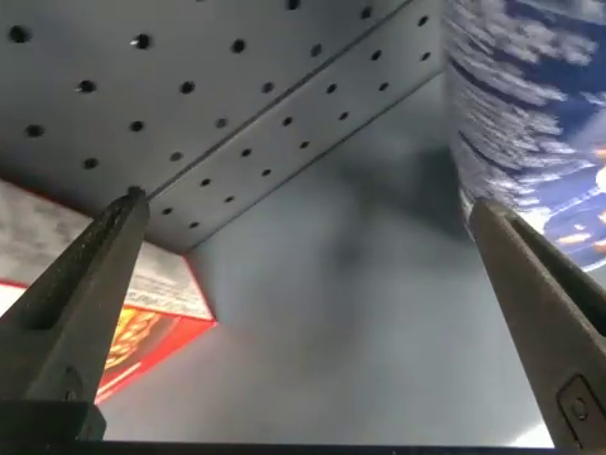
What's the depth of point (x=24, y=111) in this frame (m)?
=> around 0.130 metres
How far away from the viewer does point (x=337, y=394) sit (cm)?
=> around 18.7 centimetres
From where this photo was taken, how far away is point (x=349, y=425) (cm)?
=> around 18.2 centimetres
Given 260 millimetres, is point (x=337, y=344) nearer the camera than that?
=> yes
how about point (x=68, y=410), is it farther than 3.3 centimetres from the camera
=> yes
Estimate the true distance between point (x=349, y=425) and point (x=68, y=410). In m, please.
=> around 0.145 metres
